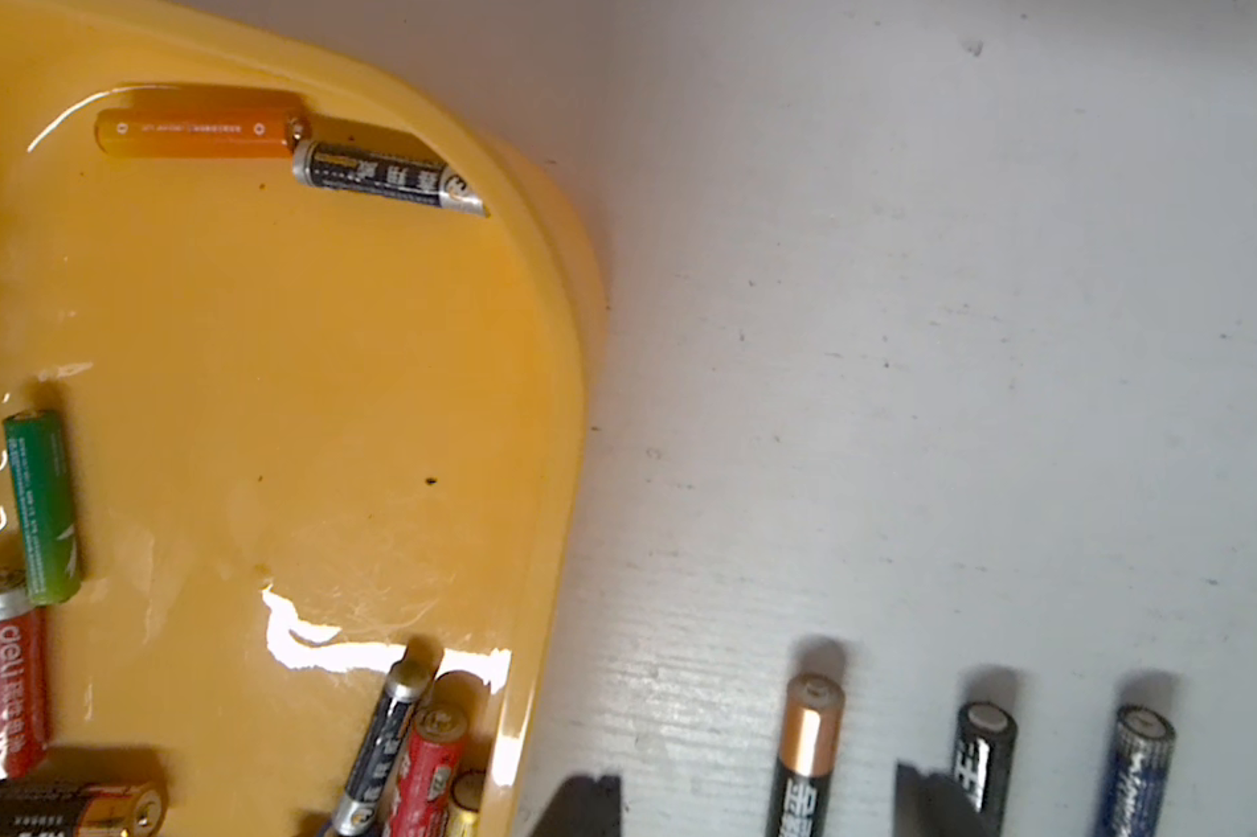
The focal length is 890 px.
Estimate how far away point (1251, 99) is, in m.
0.186
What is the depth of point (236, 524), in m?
0.214
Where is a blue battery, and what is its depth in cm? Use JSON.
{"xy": [1146, 741], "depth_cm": 19.9}
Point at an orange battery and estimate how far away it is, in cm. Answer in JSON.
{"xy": [220, 130], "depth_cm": 19.1}
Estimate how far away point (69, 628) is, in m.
0.222
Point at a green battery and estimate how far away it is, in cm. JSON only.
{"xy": [35, 433], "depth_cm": 20.6}
